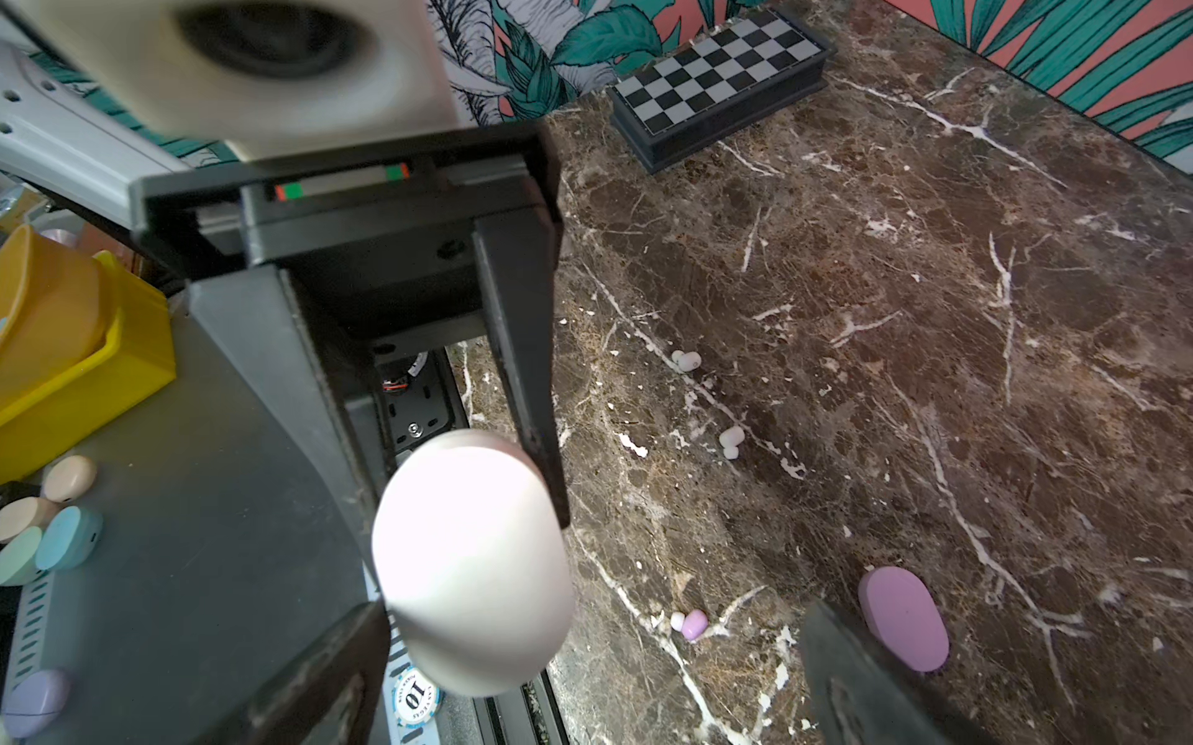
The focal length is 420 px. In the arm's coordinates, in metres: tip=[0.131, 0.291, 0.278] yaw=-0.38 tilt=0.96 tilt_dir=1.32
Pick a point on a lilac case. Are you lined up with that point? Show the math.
Lilac case: pixel (903, 619)
Spot straight below the gripper: (648, 621)
Offset right in the picture ~ 0.172 m
Offset up in the picture ~ 0.001 m
Picture right, in the arm's axes = (cos(yaw), sin(yaw)) = (cos(-0.38), sin(-0.38)) = (0.929, -0.371)
Picture up, in the arm's axes = (-sin(yaw), cos(yaw)) = (0.371, 0.929)
Move = offset right * picture right + offset up * picture up = 0.172 * (0.929, -0.371) + 0.001 * (0.371, 0.929) = (0.160, -0.063) m
Target = tip + move = (0.131, 0.291) + (0.160, -0.063) = (0.291, 0.228) m
Length of the move = sqrt(0.160**2 + (-0.063)**2) = 0.172 m
Lined up (within 0.02 m)? 0.172 >= 0.02, so no
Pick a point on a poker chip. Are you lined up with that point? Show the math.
Poker chip: pixel (412, 697)
Spot straight below the gripper: (648, 621)
Offset right in the picture ~ -0.187 m
Offset up in the picture ~ -0.048 m
Picture right, in the arm's axes = (cos(yaw), sin(yaw)) = (cos(-0.38), sin(-0.38)) = (0.929, -0.371)
Picture up, in the arm's axes = (-sin(yaw), cos(yaw)) = (0.371, 0.929)
Move = offset right * picture right + offset up * picture up = -0.187 * (0.929, -0.371) + (-0.048) * (0.371, 0.929) = (-0.192, 0.025) m
Target = tip + move = (0.131, 0.291) + (-0.192, 0.025) = (-0.061, 0.316) m
Length of the move = sqrt((-0.192)**2 + 0.025**2) = 0.194 m
Lined up (within 0.02 m)? 0.194 >= 0.02, so no
